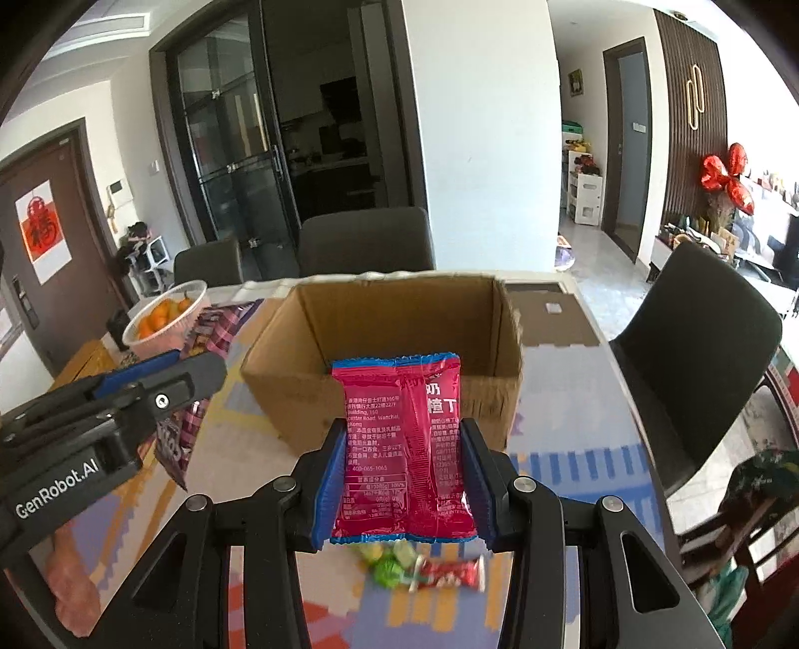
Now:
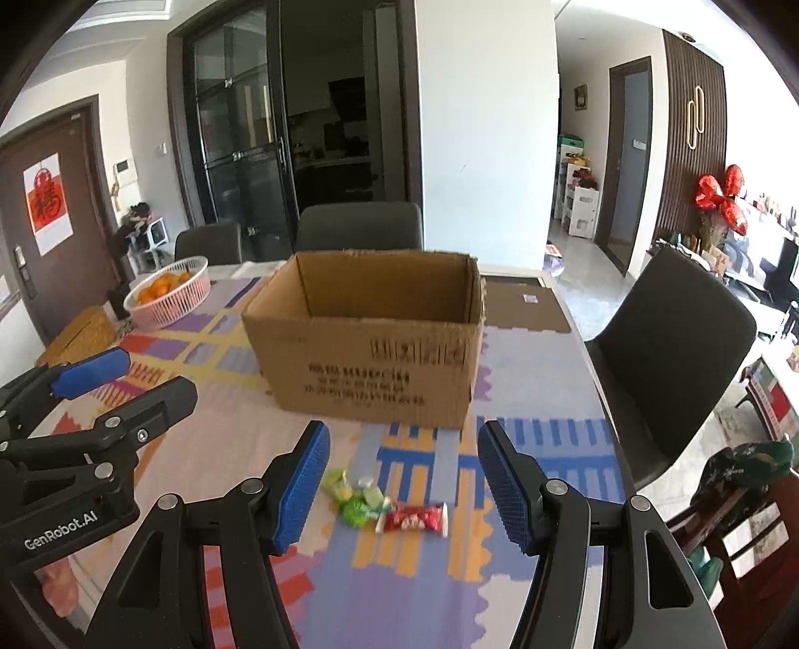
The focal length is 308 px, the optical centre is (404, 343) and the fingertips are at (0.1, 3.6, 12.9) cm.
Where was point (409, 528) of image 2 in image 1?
[445, 586]
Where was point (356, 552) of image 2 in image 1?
[390, 611]
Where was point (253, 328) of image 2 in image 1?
[256, 384]
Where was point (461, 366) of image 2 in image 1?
[498, 418]
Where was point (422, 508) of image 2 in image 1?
[457, 564]
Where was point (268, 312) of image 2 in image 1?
[272, 360]
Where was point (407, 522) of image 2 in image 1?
[443, 581]
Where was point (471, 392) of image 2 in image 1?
[507, 437]
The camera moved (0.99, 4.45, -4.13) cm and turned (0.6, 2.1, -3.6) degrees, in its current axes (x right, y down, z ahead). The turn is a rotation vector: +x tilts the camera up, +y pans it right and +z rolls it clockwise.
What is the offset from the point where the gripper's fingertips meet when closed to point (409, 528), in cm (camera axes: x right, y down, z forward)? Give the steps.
In image 1: (445, 586)
Lens distortion: too large to triangulate
Depth by eye ~ 25.0 cm
Right of the camera ~ 0.5 cm
Down from the camera ~ 17.2 cm
Offset = (right, down, depth) - fingertips = (0.5, 17.2, 25.0) - (0.1, 3.6, 12.9) = (0.4, 13.6, 12.1) cm
If I closed now, would that point be between the fingertips? no
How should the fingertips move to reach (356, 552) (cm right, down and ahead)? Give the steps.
In image 1: (390, 611)
Lens distortion: too large to triangulate
Depth by eye ~ 23.3 cm
Right of the camera ~ -4.4 cm
Down from the camera ~ 19.2 cm
Offset = (right, down, depth) - fingertips = (-4.4, 19.2, 23.3) - (0.1, 3.6, 12.9) = (-4.5, 15.6, 10.4) cm
If I closed now, would that point be between the fingertips? no
